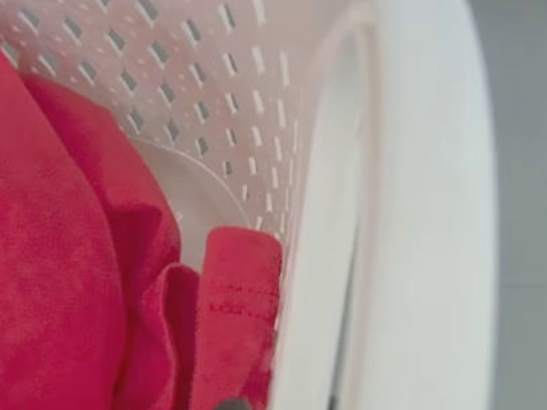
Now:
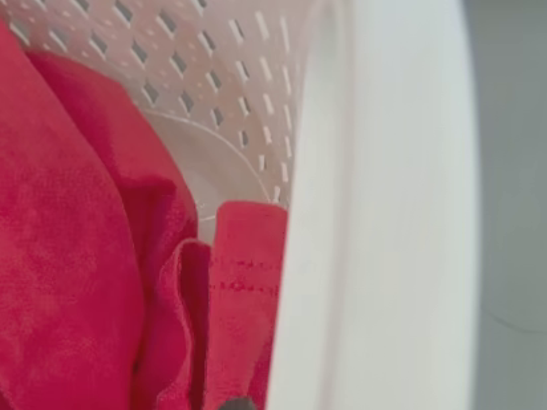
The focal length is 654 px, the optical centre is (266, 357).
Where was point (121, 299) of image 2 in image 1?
[105, 321]
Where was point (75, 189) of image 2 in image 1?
[63, 210]
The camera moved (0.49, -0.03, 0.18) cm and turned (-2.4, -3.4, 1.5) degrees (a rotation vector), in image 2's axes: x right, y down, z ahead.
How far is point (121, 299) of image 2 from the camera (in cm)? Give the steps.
In image 1: (105, 321)
Lens distortion: small
With the camera's turn undone = (105, 321) rotated by (2.4, 3.4, -1.5) degrees = (144, 298)
Disparity in x = 144 − 121 = 23 px
Pixels from centre = 144 − 266 = -122 px
Depth = (focal length × move right − pixels from centre × move ahead) ÷ disparity = (654 × 0.49 − (-122) × 0.18) ÷ 23 = (320.46 − (-21.96)) ÷ 23 = 342.42 ÷ 23 = 14.9 cm
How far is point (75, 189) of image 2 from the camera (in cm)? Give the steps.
In image 1: (63, 210)
Lens distortion: small
With the camera's turn undone = (63, 210) rotated by (2.4, 3.4, -1.5) degrees = (99, 188)
Disparity in x = 99 − 75 = 24 px
Pixels from centre = 99 − 266 = -167 px
Depth = (focal length × move right − pixels from centre × move ahead) ÷ disparity = (654 × 0.49 − (-167) × 0.18) ÷ 24 = (320.46 − (-30.06)) ÷ 24 = 350.52 ÷ 24 = 14.6 cm
